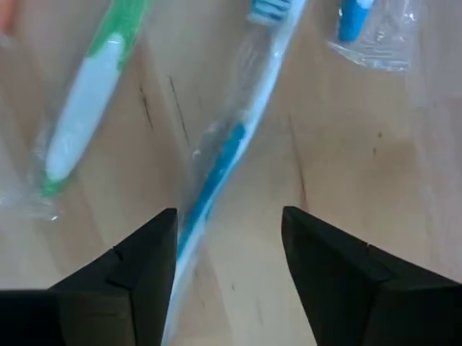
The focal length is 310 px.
> Can you tell how far the blue-and-white brush near column 222, row 164 is from the camera? Give it in millimetres. Just the number.
124
> What side-to-side motion aligns the claw with the blue-and-white brush near column 222, row 164? Give it in millimetres.
left 4
> Which way, up or down in its own camera frame, should the end effector shift to point directly at the blue-and-white brush near column 222, row 164?
up
